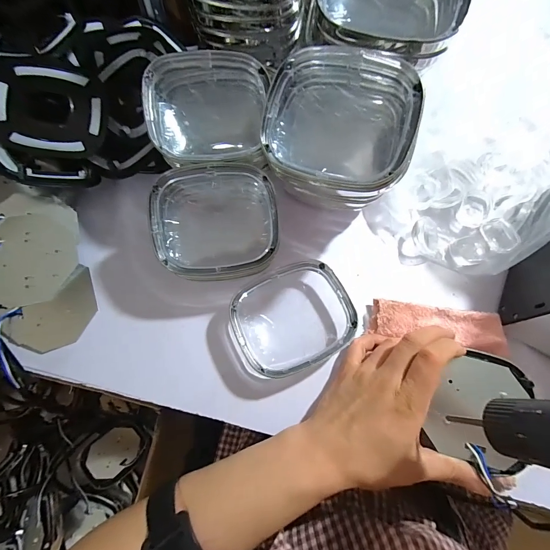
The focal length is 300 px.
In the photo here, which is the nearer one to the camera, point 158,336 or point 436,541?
point 436,541

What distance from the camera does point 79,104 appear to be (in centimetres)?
31.9

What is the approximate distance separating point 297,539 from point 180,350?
0.20 meters

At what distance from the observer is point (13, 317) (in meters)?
0.30

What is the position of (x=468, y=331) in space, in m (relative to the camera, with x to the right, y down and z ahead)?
(0.200, 0.058, 0.311)

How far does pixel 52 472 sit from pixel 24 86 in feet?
2.16

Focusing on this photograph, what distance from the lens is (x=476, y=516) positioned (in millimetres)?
384

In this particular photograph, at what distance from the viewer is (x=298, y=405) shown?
29.3 centimetres

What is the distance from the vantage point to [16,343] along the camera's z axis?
0.969 ft

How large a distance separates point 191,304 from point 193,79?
230 mm

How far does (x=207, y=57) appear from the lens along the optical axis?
286 millimetres

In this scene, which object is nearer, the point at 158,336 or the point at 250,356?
the point at 250,356

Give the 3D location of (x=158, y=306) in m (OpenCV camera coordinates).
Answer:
(-0.127, 0.035, 0.329)

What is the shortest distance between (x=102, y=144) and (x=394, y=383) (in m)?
0.38

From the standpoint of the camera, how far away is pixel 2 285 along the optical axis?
30.3cm

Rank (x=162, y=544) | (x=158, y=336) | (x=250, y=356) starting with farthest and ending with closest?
(x=158, y=336)
(x=250, y=356)
(x=162, y=544)

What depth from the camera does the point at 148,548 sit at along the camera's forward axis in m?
0.21

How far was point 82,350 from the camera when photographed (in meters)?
0.30

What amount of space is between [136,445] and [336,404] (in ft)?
1.87

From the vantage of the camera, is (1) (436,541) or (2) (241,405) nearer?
(1) (436,541)

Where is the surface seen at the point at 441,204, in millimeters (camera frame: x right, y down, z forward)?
(202, -85, 366)

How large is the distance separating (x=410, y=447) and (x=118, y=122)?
425 mm

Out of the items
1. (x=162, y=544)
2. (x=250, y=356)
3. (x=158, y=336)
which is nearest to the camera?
(x=162, y=544)
